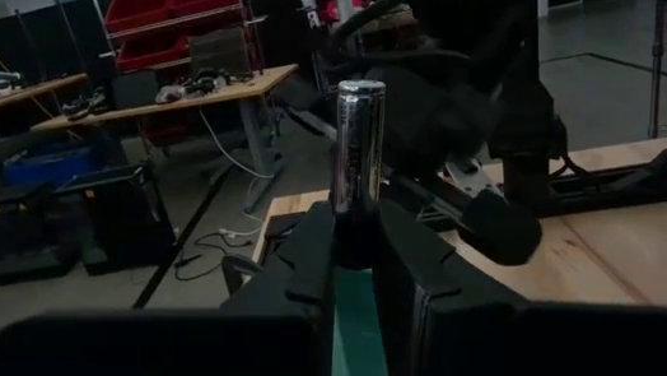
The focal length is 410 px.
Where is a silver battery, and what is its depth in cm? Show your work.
Position in the image: (360, 94)
Opposite edges: (355, 214), (362, 80)
Size in pixels = √((362 - 355)² + (214 - 80)²) = 134 px
Real size ≈ 3.0 cm
Distance = focal length × real size / size in pixels = 410 × 3.0 / 134 = 9.2 cm
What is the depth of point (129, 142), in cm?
373.4
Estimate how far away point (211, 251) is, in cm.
223.4
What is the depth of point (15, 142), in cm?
283.6
